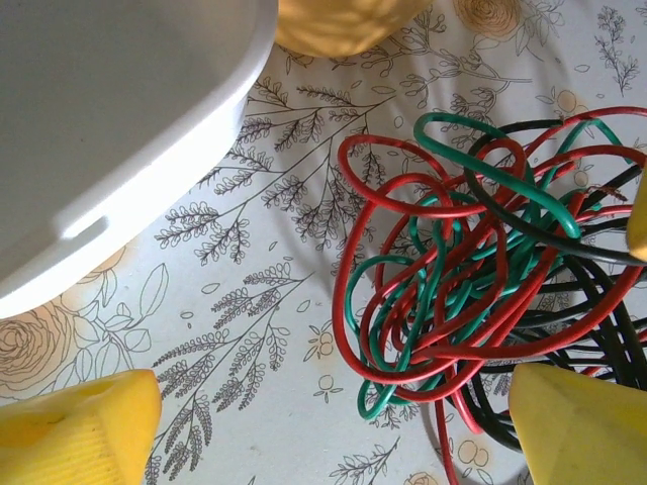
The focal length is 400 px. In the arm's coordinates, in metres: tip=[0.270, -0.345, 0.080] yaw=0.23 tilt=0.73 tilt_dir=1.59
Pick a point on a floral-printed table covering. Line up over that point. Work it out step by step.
Floral-printed table covering: at (214, 300)
Where the gripper would land: (304, 372)
Error right in the picture ~ -0.035 m
Error up in the picture ~ 0.028 m
Picture right, in the arm's axes = (cos(yaw), sin(yaw)) = (cos(0.23), sin(0.23)) = (0.974, 0.228)
Picture up, in the arm's axes = (-sin(yaw), cos(yaw)) = (-0.228, 0.974)
Move = error right * picture right + error up * picture up = -0.035 * (0.974, 0.228) + 0.028 * (-0.228, 0.974) = (-0.040, 0.019) m
Target = tip + move = (0.270, -0.345) + (-0.040, 0.019) = (0.230, -0.326) m
Distance to move = sqrt((-0.040)**2 + 0.019**2) = 0.044 m
Lined up before moving (within 0.02 m)? 0.044 >= 0.02, so no
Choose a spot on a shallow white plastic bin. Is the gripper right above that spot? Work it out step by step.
Shallow white plastic bin: at (124, 91)
Where the gripper would land: (304, 372)
Error right in the picture ~ -0.075 m
Error up in the picture ~ 0.110 m
Picture right, in the arm's axes = (cos(yaw), sin(yaw)) = (cos(0.23), sin(0.23)) = (0.974, 0.228)
Picture up, in the arm's axes = (-sin(yaw), cos(yaw)) = (-0.228, 0.974)
Move = error right * picture right + error up * picture up = -0.075 * (0.974, 0.228) + 0.110 * (-0.228, 0.974) = (-0.098, 0.090) m
Target = tip + move = (0.270, -0.345) + (-0.098, 0.090) = (0.172, -0.255) m
Distance to move = sqrt((-0.098)**2 + 0.090**2) = 0.133 m
Lined up (within 0.02 m)? 0.133 >= 0.02, so no
